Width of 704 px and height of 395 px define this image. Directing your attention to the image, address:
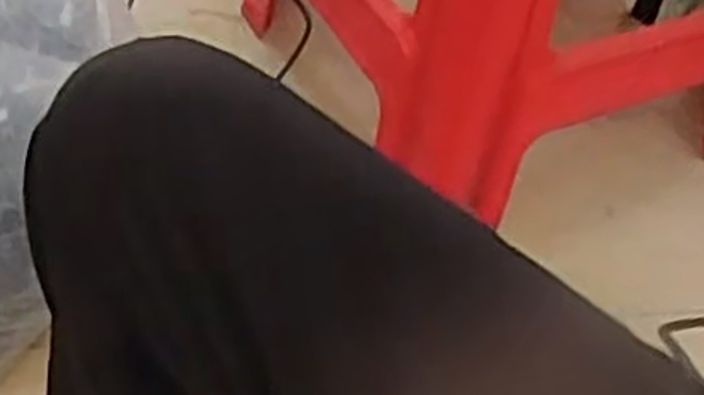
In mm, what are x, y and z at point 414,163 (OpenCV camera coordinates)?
(54, -31, 963)

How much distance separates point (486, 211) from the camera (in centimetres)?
97.0

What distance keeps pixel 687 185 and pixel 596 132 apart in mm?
98

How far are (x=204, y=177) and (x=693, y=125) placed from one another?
2.633 feet

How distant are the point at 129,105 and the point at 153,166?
26mm

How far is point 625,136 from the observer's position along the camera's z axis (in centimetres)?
110.8

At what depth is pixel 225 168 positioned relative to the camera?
430 millimetres

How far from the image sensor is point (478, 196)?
966mm

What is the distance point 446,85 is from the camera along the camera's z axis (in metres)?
0.935

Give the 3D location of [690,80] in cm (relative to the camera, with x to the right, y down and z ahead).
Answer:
(29.7, -10.6, 99.9)

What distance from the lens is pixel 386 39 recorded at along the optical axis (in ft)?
3.049

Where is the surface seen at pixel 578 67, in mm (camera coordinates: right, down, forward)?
(190, -111, 937)

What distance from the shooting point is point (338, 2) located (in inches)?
37.72

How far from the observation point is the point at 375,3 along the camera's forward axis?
930mm

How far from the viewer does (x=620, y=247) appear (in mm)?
1053
